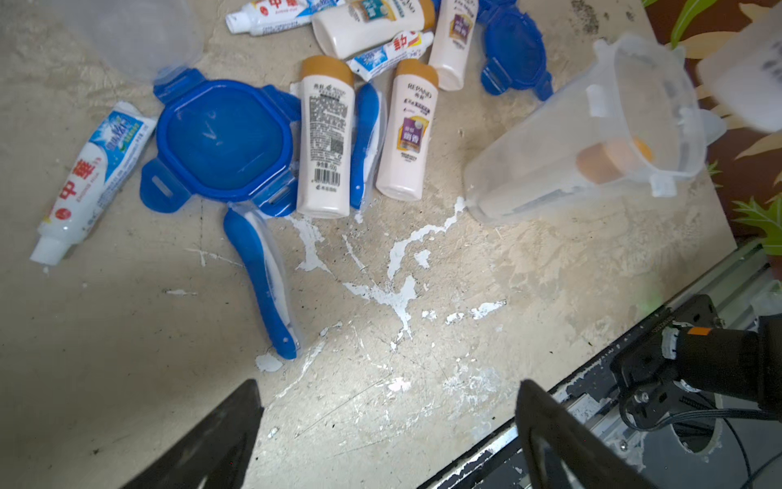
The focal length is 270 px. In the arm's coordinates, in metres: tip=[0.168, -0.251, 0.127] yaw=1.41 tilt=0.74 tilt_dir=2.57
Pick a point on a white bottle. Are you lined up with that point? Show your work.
White bottle: pixel (601, 163)
Going straight down, the gripper lands at: (333, 345)
Gap right in the image ≈ 0.126 m
Gap up in the image ≈ 0.100 m
Image right, in the arm's axes = (cos(yaw), sin(yaw)) = (cos(1.41), sin(1.41)) = (0.160, 0.987)
Image up, in the arm's axes = (-sin(yaw), cos(yaw)) = (-0.987, 0.160)
Move = gap right × image right + gap up × image up = 0.126 × (0.160, 0.987) + 0.100 × (-0.987, 0.160) = (-0.079, 0.140) m
Goal = tip + move = (0.168, -0.251) + (-0.079, 0.140) = (0.089, -0.111) m
Length of the move = √((-0.079)² + 0.140²) = 0.161 m
Lined up (within 0.02 m)? 0.161 ≥ 0.02, so no
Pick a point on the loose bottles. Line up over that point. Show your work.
Loose bottles: pixel (324, 139)
Going straight down, the gripper lands at: (333, 345)
Gap right in the image ≈ -0.016 m
Gap up in the image ≈ 0.139 m
Image right, in the arm's axes = (cos(yaw), sin(yaw)) = (cos(1.41), sin(1.41)) = (0.160, 0.987)
Image up, in the arm's axes = (-sin(yaw), cos(yaw)) = (-0.987, 0.160)
Move = gap right × image right + gap up × image up = -0.016 × (0.160, 0.987) + 0.139 × (-0.987, 0.160) = (-0.140, 0.006) m
Goal = tip + move = (0.168, -0.251) + (-0.140, 0.006) = (0.028, -0.245) m
Length of the move = √((-0.140)² + 0.006²) = 0.140 m
Already lined up (within 0.02 m)? 0.140 ≥ 0.02, so no
